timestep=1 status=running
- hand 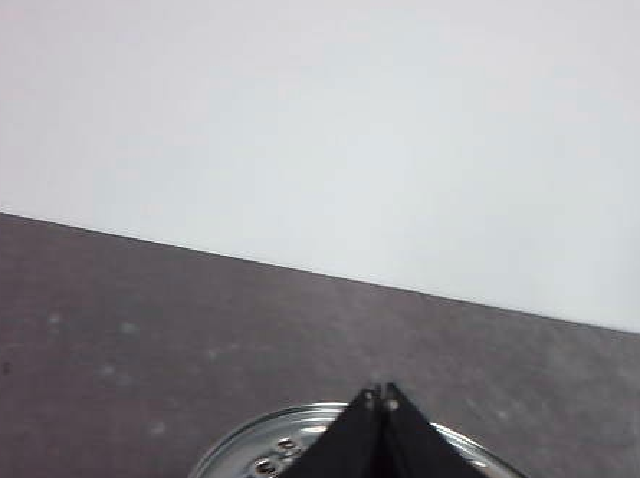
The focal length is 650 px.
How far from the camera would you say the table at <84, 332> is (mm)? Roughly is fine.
Roughly 619 millimetres.
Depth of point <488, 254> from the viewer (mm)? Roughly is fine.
Roughly 987 millimetres.
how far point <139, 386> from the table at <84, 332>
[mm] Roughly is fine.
Roughly 86 millimetres.
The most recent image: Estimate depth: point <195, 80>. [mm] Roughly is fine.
Roughly 752 millimetres.
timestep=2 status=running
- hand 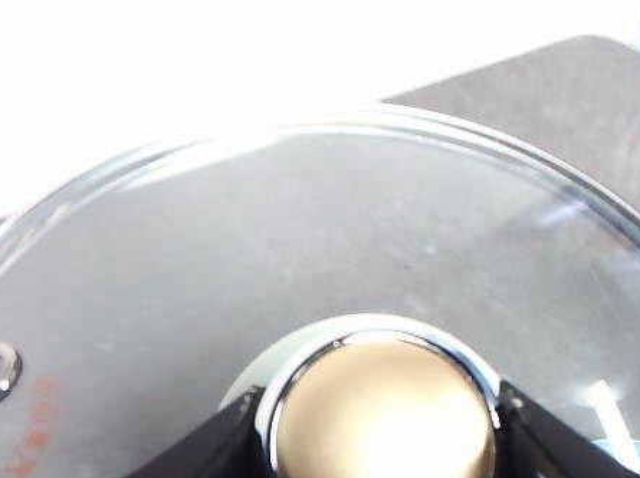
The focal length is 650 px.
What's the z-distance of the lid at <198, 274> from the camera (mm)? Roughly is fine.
Roughly 675 millimetres.
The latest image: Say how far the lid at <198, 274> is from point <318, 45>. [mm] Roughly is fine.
Roughly 344 millimetres.
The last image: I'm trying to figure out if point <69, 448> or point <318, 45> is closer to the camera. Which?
Point <69, 448>.
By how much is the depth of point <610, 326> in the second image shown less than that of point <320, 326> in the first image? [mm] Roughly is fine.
161 millimetres.
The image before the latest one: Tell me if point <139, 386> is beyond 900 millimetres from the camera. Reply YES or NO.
NO.
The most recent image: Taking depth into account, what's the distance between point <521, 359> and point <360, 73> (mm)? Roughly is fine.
Roughly 480 millimetres.
